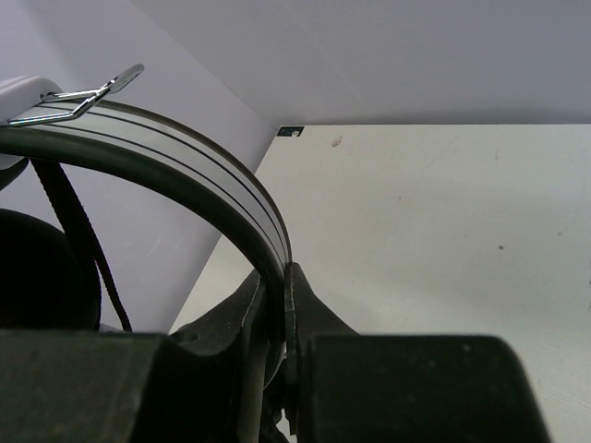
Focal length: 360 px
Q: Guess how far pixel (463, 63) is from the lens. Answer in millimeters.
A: It's roughly 550 mm from the lens.
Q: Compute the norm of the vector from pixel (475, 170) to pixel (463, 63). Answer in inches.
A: approx 6.9 in
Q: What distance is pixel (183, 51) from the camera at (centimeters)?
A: I'd estimate 90.2 cm.
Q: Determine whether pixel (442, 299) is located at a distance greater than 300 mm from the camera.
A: yes
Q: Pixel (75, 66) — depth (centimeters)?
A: The depth is 76.4 cm.
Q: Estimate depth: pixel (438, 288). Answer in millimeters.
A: It's about 566 mm away.
